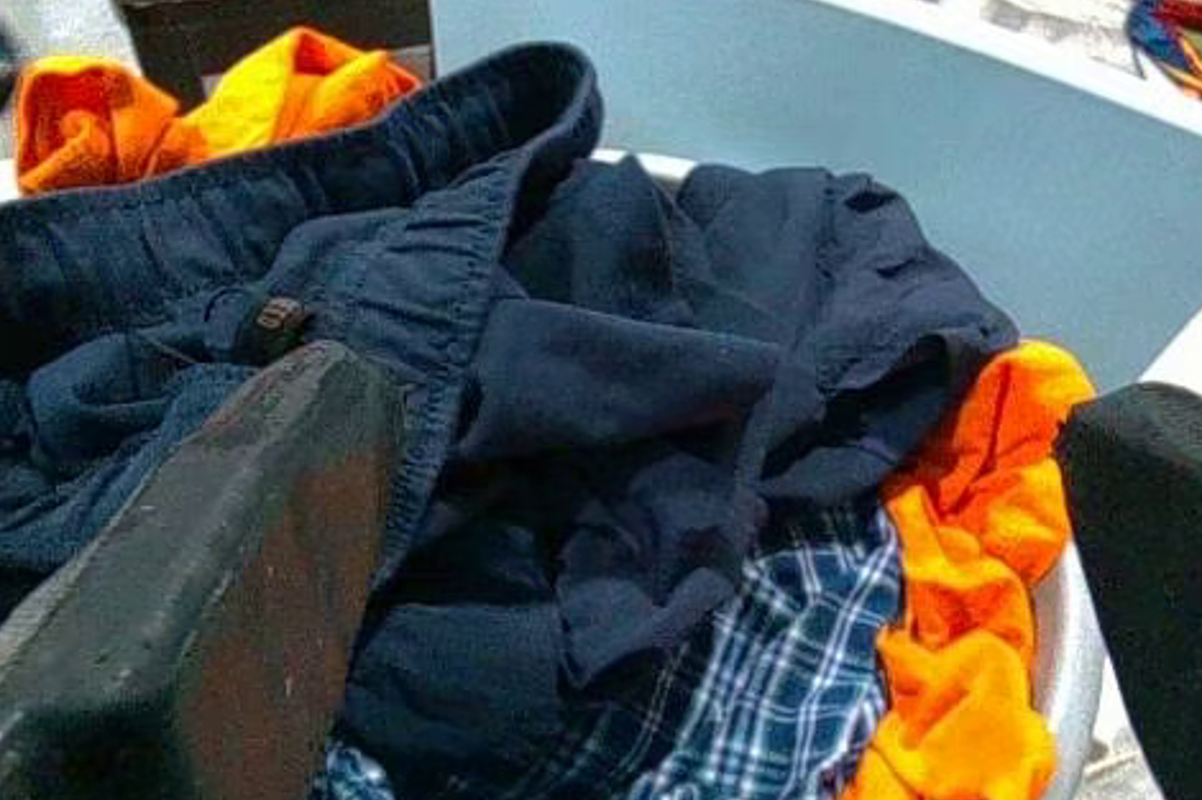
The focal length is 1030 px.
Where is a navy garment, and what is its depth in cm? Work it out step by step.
Location: (643, 366)
Opposite edges: (313, 142), (498, 761)
Apparent size = √((498 − 313)² + (761 − 142)²) = 646 px
Physical size ≈ 18.9 cm
Depth = focal length × physical size ÷ apparent size = 1030 × 18.9 ÷ 646 = 30.1 cm
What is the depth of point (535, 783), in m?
0.283
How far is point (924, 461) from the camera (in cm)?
36.5
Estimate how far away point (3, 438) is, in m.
0.259
